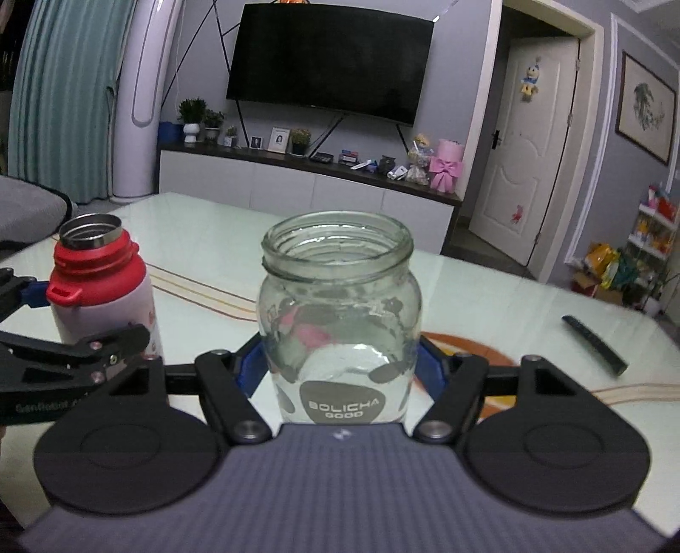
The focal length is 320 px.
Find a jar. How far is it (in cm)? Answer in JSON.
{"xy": [338, 302], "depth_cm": 9.1}
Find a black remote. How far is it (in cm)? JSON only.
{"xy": [586, 331], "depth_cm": 38.6}
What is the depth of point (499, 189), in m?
2.337
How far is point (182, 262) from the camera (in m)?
0.406
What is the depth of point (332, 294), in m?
0.090
